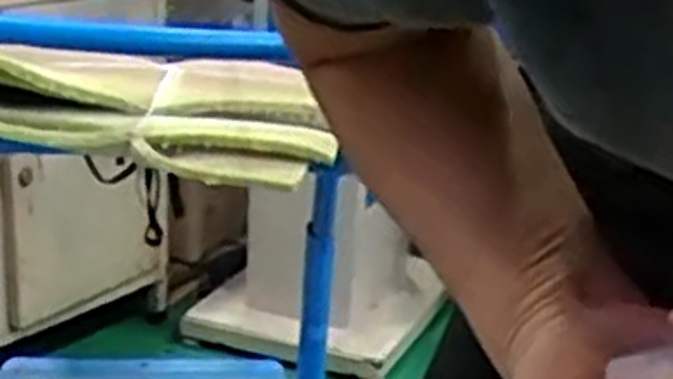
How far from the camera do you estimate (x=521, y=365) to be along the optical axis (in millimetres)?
361

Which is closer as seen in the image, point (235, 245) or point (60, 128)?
point (60, 128)

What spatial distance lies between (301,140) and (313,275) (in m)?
0.210

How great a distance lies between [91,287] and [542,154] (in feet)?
4.262

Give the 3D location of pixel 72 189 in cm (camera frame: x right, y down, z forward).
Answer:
(-39.6, -0.1, 160.2)

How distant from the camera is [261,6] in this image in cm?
176.9

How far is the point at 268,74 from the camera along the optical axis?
97.4cm

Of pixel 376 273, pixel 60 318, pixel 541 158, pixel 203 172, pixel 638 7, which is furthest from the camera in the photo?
pixel 376 273

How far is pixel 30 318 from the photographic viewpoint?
153.5cm

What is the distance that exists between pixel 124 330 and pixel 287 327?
26.1 centimetres

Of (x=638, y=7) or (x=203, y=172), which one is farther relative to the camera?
(x=203, y=172)

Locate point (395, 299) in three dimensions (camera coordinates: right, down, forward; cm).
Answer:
(9.8, 18.4, 183.2)

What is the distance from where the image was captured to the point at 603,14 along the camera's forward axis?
0.282 meters

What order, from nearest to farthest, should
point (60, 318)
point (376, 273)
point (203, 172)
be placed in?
point (203, 172) < point (60, 318) < point (376, 273)

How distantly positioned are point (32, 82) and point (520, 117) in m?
0.560

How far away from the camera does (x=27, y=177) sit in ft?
4.967

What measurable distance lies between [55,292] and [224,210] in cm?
43.0

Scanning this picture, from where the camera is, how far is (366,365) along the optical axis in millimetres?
1679

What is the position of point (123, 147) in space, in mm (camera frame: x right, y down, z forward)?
(-177, -35, 893)

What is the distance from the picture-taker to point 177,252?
182.0cm

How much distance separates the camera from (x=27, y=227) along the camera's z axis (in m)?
1.527

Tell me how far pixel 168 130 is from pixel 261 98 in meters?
0.093

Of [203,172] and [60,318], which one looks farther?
[60,318]
